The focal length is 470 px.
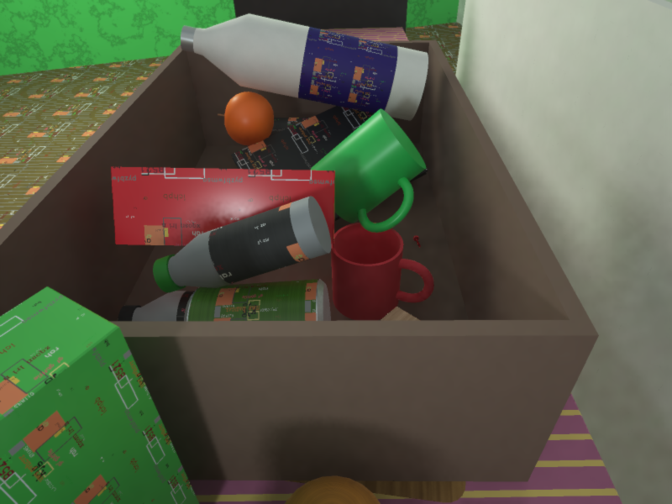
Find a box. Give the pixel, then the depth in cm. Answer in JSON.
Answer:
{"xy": [207, 200], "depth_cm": 41.0}

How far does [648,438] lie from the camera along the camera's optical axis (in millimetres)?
618

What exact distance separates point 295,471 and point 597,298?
582mm

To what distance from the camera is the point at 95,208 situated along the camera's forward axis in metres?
0.47

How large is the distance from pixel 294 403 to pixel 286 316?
73 mm

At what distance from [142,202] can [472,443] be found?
0.33 meters

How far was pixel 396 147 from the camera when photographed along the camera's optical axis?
0.46m

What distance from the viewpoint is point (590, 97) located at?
740mm

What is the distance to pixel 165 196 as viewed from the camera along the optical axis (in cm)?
41.0

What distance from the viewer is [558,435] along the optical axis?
39.7 cm

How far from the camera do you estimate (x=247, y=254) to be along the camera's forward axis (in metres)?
0.36

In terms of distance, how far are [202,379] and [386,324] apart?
0.393 feet

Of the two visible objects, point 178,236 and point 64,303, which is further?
point 178,236

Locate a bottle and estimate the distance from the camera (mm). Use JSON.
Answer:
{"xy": [313, 64], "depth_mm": 579}

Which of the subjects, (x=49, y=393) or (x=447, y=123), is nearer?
(x=49, y=393)

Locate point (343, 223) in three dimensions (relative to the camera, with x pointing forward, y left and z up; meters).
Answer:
(0.640, -0.011, 0.039)

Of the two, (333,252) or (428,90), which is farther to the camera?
(428,90)

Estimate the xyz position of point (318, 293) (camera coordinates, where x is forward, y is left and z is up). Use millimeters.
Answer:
(368, 13, -33)

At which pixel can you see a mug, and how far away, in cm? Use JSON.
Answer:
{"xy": [373, 170], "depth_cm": 47.2}

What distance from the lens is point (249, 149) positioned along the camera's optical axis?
0.64 meters
